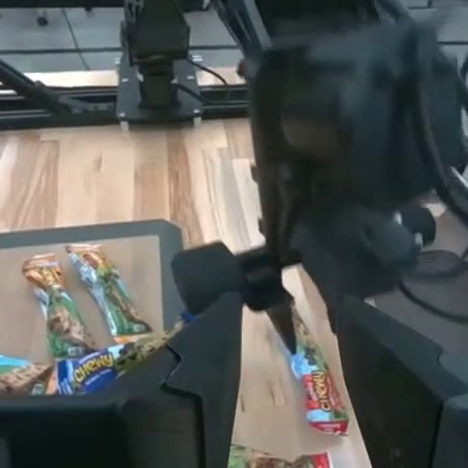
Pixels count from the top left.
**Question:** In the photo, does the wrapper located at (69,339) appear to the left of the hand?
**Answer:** Yes

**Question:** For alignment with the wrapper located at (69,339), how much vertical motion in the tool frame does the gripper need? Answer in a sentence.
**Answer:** In the end effector frame, the vertical misalignment between the approach axis and the wrapper located at (69,339) is 0.155 m down.

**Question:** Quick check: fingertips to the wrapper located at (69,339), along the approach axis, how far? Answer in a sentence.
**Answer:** Projected onto the approach axis, the distance from the fingertips to the wrapper located at (69,339) comes to 0.214 m.

